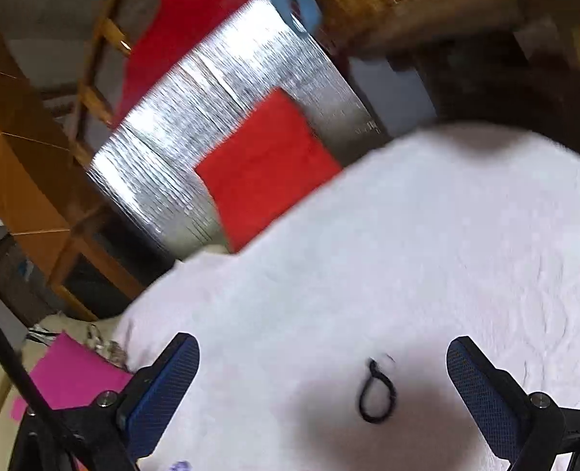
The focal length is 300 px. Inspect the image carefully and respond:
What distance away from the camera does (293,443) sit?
9.43 inches

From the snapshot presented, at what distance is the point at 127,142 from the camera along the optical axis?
39.05 inches

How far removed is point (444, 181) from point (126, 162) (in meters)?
1.106

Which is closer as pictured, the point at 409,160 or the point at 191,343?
the point at 191,343

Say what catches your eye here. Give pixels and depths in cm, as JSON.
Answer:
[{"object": "white cover", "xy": [461, 247], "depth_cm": 28.6}]

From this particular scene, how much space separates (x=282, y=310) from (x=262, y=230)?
0.445m

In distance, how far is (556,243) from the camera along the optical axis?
0.196m

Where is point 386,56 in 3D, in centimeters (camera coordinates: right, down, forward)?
(31.1, -61.3, 84.1)

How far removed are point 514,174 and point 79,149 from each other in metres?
1.458

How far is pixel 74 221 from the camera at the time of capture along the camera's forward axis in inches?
37.22

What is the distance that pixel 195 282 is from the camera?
74.7 cm

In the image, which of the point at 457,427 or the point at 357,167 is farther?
the point at 357,167

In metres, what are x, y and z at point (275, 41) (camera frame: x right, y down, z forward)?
(-0.061, -0.625, 0.812)

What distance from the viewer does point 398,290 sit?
0.307 meters

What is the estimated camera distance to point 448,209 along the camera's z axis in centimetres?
34.4

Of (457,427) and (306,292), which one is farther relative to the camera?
(306,292)

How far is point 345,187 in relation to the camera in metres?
0.628

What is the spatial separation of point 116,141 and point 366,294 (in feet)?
3.635
